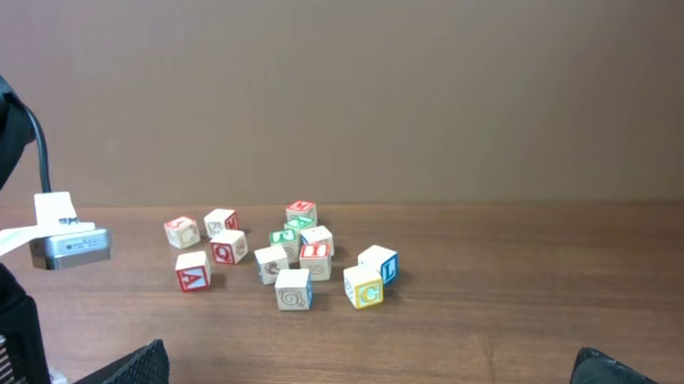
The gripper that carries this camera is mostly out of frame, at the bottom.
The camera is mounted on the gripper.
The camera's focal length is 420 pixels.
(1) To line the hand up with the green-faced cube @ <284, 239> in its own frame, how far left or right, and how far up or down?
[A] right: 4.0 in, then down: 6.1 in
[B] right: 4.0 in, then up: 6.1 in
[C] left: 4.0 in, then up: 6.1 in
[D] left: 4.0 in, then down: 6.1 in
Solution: [D] left: 4.0 in, then down: 6.1 in
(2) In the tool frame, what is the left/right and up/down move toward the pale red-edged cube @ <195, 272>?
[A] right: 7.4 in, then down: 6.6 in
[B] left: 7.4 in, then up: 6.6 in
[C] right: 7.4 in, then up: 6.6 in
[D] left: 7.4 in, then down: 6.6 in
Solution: [D] left: 7.4 in, then down: 6.6 in
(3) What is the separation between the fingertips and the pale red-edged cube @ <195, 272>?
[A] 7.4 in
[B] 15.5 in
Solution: [B] 15.5 in
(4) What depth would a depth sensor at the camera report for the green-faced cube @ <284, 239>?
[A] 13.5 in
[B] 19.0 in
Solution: [B] 19.0 in
